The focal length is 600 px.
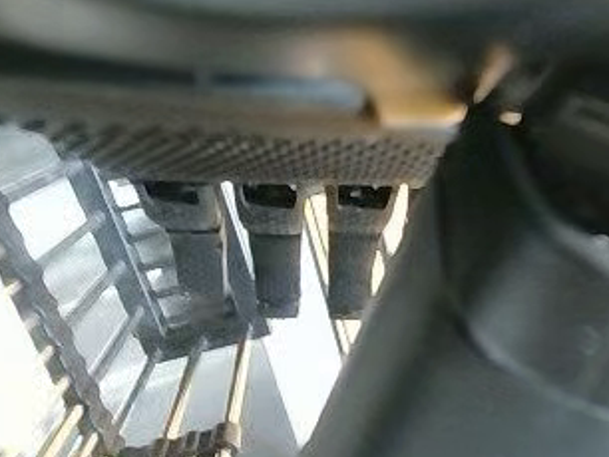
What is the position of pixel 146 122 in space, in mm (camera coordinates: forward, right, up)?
(68, -16, 10)

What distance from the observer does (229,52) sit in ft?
0.180

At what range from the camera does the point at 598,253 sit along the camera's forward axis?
0.155ft

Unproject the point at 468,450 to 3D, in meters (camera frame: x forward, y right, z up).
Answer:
(0.052, 0.015, -0.020)

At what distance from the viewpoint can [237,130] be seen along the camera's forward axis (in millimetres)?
71

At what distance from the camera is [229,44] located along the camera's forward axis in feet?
0.178

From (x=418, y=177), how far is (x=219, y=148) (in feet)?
0.101

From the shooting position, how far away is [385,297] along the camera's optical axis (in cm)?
6.2

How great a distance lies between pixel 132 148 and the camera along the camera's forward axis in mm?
78

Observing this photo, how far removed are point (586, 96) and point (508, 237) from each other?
1.4 cm

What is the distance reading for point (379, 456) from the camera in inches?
2.19

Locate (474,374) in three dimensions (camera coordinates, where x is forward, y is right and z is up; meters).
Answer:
(0.051, 0.015, -0.013)

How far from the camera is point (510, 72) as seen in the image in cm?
5.5

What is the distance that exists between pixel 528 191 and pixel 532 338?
12mm

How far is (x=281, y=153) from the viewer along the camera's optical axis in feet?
0.269

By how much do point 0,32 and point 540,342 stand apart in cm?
5.0
